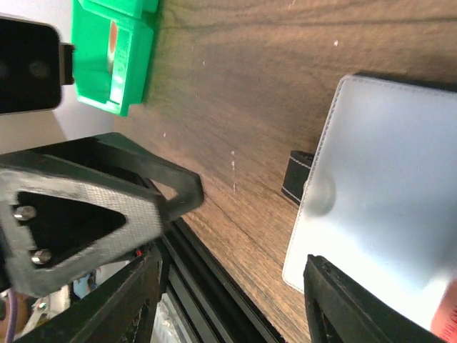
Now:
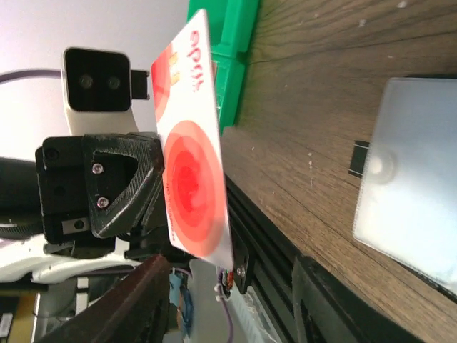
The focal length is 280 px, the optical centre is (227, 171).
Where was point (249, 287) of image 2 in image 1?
[164, 295]
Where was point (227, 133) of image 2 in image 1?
[134, 112]
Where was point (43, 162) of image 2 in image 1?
moved
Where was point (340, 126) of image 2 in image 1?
[270, 124]
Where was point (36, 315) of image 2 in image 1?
out of view
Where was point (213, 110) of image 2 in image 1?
moved
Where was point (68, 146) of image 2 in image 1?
moved
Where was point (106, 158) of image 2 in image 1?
moved
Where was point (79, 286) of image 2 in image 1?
out of view
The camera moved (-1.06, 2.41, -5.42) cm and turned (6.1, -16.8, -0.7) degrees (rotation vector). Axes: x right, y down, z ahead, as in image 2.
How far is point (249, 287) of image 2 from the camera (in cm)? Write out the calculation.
Match in image 1: (164, 295)
Lens distortion: small
Without the rotation = (164, 295) rotated by (-6.1, 16.8, 0.7) degrees = (244, 329)
Shift in y = 329 - 287 = 42 px
Pixels from centre = 329 - 171 = 158 px
Depth = (focal length * move down - pixels from centre * move ahead) / shift = (280 * 2.41 - 158 * (-5.42)) / 42 = (674.8 - (-856.36)) / 42 = 1531.16 / 42 = 36.5 cm
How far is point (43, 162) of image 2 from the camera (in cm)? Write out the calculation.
Match in image 1: it moved, so can't triangulate
Depth: about 17.2 cm
